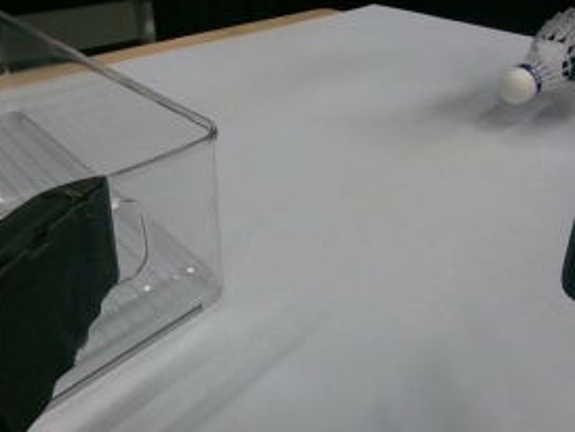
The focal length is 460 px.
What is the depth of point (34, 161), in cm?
28.6
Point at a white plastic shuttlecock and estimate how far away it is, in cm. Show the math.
Pixel: (540, 74)
Edge pixels: (532, 42), (569, 70)
Span in the image = √((569 − 532)² + (70 − 42)²) = 46 px
Real span ≈ 3.3 cm
Distance from the camera = focal length × real span / span in the image = 460 × 3.3 / 46 = 33.0 cm
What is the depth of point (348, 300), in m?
0.199
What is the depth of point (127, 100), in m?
0.198
